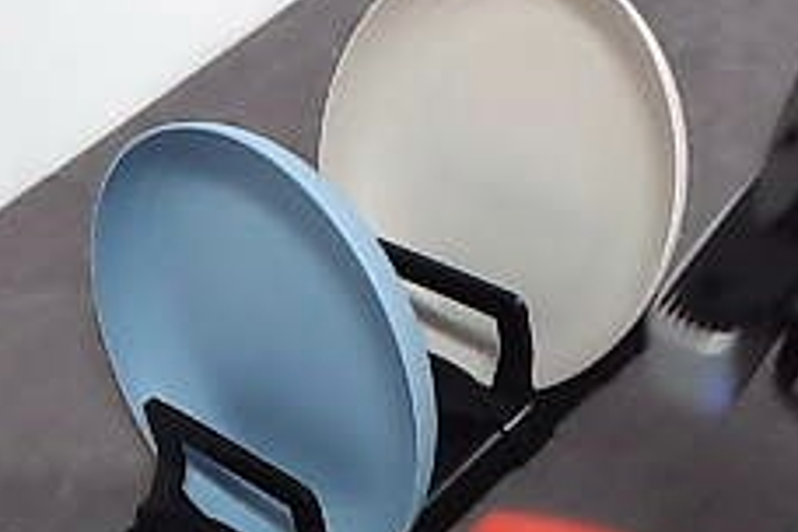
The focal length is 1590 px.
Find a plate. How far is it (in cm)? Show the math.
Pixel: (505, 124)
Edges: (422, 249), (642, 19)
Span in pixels = √((642 - 422)² + (249 - 19)²) = 318 px
Actual span ≈ 14.9 cm
Depth = focal length · actual span / span in pixels = 1590 · 14.9 / 318 = 74.5 cm
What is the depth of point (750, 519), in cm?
66.3
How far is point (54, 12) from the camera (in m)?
0.94
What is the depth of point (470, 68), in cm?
73.5
